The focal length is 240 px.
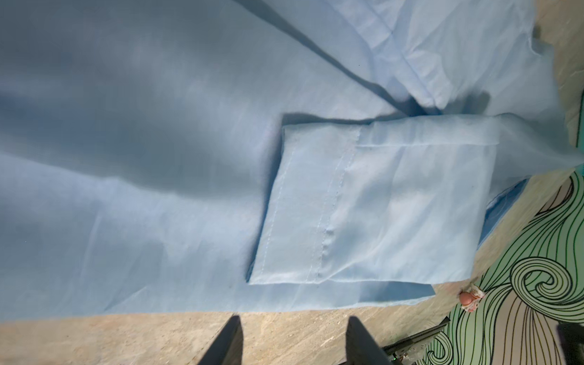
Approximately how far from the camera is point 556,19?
0.680 feet

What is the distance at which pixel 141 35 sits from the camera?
0.275ft

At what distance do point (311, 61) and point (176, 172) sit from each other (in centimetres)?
7.6

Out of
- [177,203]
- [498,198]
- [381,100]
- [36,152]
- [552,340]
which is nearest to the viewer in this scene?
[36,152]

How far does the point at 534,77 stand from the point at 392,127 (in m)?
0.145

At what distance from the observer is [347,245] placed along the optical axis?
0.574 ft

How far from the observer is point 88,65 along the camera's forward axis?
8.2cm

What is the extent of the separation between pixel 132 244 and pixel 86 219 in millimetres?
21

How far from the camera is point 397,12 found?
11.1cm

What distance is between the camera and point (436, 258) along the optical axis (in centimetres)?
21.8

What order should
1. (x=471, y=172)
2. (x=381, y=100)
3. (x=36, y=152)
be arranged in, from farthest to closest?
(x=471, y=172)
(x=381, y=100)
(x=36, y=152)

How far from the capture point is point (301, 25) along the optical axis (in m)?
0.105

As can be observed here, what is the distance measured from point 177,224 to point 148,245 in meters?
0.017

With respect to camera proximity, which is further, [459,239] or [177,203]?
[459,239]

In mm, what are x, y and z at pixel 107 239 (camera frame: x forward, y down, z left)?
(108, 24, 84)

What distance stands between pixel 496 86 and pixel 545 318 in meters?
0.709

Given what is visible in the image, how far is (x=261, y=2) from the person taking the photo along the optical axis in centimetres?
9.5

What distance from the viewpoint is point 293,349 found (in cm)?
29.0

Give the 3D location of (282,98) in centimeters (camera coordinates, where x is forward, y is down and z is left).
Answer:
(11.1, -3.6, 0.4)

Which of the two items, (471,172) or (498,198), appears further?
(498,198)

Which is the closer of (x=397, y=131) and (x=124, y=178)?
(x=124, y=178)

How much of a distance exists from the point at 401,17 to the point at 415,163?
89 mm

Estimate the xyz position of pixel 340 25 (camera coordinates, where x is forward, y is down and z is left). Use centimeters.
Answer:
(11.1, -6.7, -2.2)
